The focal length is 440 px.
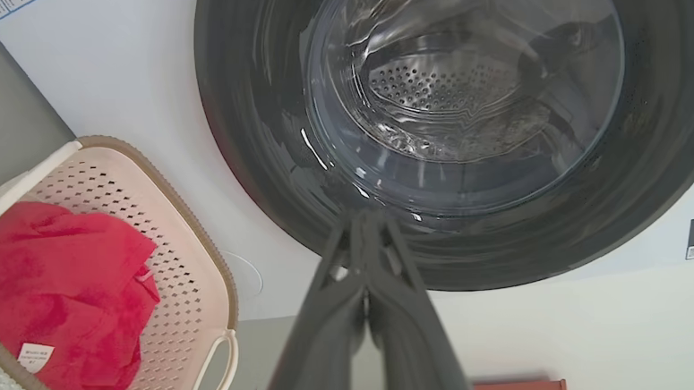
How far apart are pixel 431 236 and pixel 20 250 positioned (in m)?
0.41

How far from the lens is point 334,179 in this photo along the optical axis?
0.49m

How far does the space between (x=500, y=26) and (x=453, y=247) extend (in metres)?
0.25

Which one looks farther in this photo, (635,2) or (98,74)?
(98,74)

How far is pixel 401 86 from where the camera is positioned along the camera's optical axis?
0.46 metres

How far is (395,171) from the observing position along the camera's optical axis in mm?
508

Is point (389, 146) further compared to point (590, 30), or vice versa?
point (389, 146)

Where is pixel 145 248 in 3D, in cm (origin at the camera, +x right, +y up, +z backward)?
(-24.1, -6.3, -53.5)

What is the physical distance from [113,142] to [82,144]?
35 mm

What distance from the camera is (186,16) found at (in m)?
0.42

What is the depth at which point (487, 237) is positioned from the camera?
49.2 centimetres

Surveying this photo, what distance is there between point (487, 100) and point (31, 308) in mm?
481

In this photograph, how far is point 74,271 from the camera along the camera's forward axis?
44.7 centimetres

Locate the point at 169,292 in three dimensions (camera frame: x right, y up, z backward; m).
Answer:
(-0.232, -0.127, -0.590)

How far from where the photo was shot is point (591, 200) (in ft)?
1.43

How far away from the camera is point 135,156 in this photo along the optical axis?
1.556ft

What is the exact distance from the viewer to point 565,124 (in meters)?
0.42

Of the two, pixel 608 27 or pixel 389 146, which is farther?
pixel 389 146

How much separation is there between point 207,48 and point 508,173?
0.34m

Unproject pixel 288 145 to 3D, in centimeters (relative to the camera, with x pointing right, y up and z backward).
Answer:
(-6.3, 5.4, -46.4)

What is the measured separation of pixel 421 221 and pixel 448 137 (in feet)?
0.33
